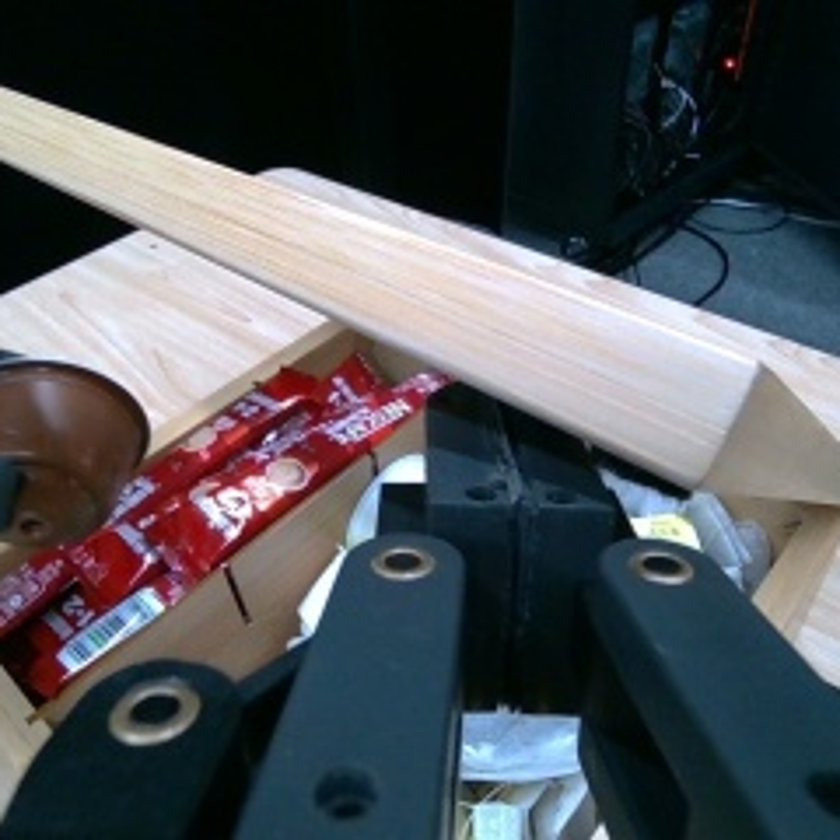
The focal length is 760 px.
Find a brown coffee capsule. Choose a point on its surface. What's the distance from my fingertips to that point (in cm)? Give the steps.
Where the fingertips would meet: at (485, 464), depth ≈ 11.2 cm
Brown coffee capsule: at (36, 411), depth ≈ 19.4 cm
Forward = object depth - fingertip depth = 19.4 - 11.2 = 8.2 cm
Right of the fingertips ≈ -10.8 cm
Down from the fingertips ≈ -0.9 cm
Distance = sqrt(forward^2 + right^2 + down^2) = sqrt(8.2^2 + (-10.8)^2 + (-0.9)^2) = 13.6 cm
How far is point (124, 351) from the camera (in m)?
0.480
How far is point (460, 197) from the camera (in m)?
1.495
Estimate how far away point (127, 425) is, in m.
0.207
